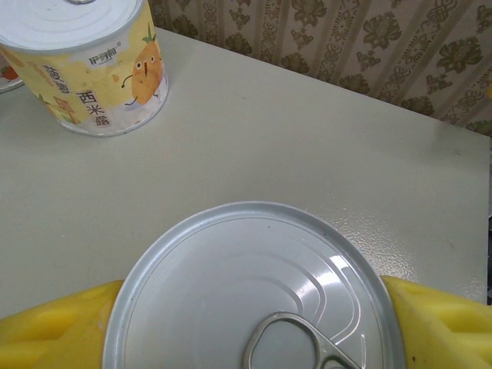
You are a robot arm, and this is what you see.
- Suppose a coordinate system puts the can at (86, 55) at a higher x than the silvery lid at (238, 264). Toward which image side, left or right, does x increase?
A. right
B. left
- B
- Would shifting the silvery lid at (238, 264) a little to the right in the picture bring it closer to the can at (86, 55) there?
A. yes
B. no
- B
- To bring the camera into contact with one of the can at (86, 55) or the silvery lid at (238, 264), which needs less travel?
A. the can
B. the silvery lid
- B
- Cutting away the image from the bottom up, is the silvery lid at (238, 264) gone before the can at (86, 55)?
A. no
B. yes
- B
